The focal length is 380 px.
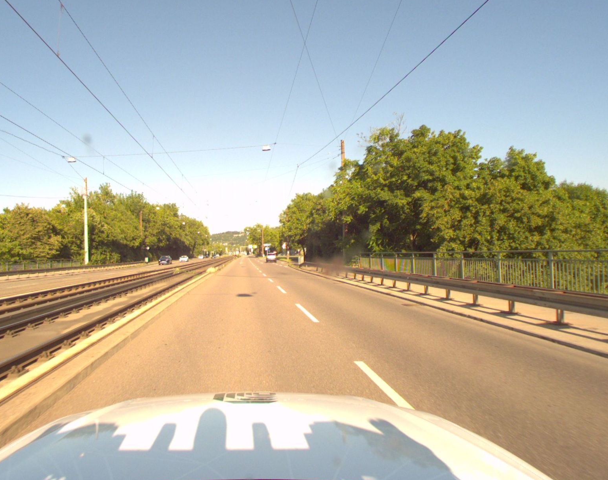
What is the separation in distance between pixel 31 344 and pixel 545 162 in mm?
29835

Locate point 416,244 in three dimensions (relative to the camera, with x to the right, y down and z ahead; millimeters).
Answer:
(8478, 390, 31917)

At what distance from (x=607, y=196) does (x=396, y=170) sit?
128 feet

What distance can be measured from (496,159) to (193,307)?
2406cm

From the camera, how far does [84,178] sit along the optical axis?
47.2 meters

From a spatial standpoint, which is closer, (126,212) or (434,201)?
(434,201)

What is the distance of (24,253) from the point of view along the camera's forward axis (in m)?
36.7

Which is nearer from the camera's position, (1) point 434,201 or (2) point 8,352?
(2) point 8,352

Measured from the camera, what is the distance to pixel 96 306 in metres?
10.3

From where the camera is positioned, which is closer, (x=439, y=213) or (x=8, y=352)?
(x=8, y=352)

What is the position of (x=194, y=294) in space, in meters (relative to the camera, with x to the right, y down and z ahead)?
(-3.90, 1.91, 12.96)

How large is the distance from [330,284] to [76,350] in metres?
14.5

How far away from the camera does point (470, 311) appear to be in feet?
32.1

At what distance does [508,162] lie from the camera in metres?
26.9

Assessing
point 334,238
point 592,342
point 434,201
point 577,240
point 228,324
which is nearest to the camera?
point 592,342

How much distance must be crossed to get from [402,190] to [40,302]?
76.6 ft

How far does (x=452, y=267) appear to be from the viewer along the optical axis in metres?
18.5

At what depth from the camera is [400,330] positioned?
7.64 meters

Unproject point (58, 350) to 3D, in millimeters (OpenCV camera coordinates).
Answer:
(-3842, 1724, 5402)

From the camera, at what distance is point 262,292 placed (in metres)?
14.2

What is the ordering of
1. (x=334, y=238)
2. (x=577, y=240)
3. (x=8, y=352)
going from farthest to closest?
1. (x=334, y=238)
2. (x=577, y=240)
3. (x=8, y=352)

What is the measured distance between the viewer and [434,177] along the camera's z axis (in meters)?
27.7

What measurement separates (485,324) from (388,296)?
525 centimetres
